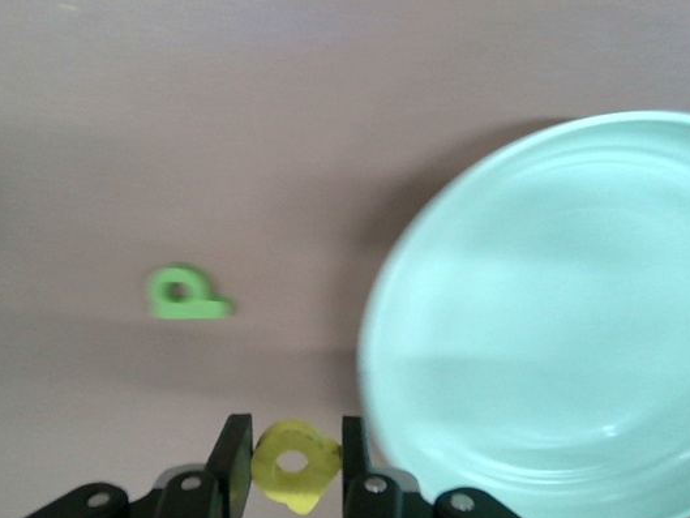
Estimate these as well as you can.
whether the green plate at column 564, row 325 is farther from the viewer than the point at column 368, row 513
Yep.
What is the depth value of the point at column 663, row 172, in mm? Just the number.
205
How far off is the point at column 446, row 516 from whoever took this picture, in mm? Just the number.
105
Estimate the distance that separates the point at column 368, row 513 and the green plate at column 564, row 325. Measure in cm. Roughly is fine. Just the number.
16
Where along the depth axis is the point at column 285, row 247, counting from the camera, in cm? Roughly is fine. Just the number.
22
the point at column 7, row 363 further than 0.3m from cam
Nope.
